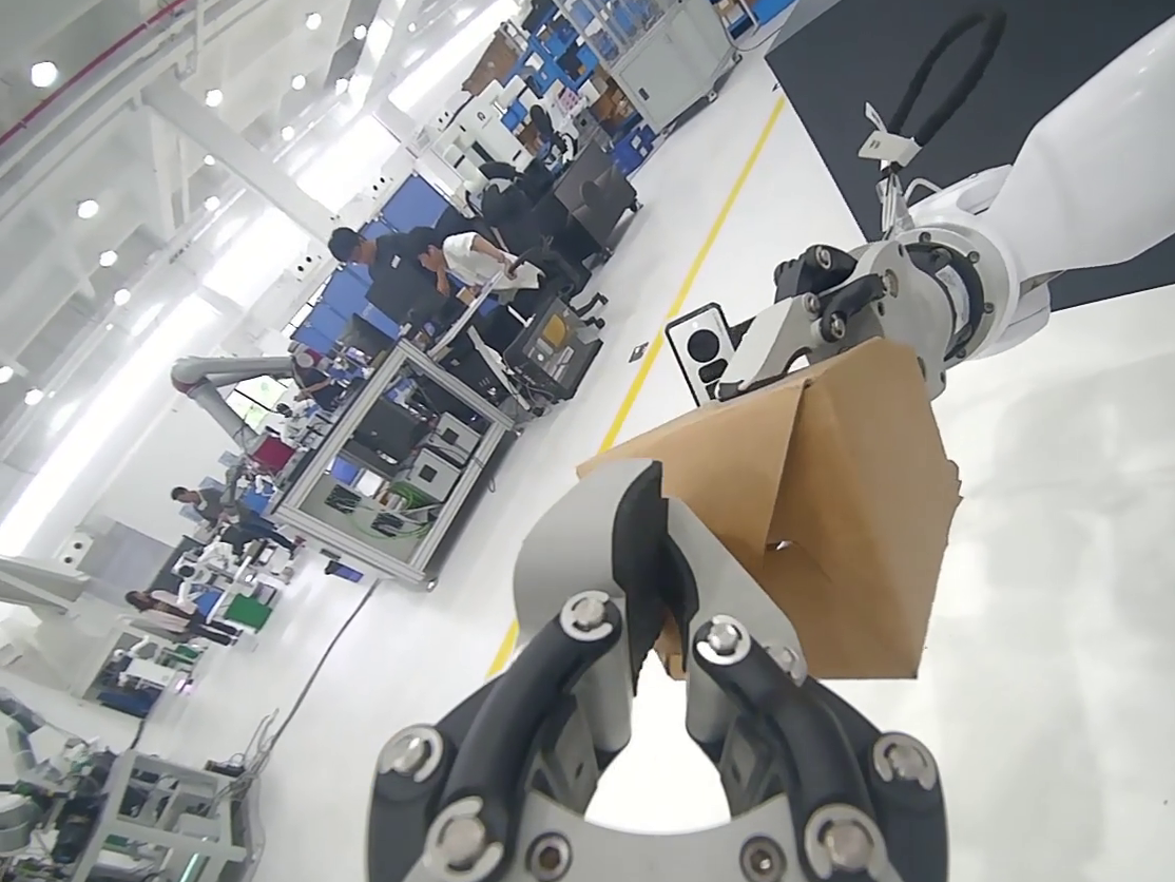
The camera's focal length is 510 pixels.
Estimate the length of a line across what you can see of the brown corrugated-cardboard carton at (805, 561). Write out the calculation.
Actual size ≈ 9.1 cm
Endpoints: (741, 398), (851, 677)
Size in the image = √((851 - 741)² + (677 - 398)²) = 300 px
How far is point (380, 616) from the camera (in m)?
3.287
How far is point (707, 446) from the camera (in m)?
0.149
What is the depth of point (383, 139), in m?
6.440
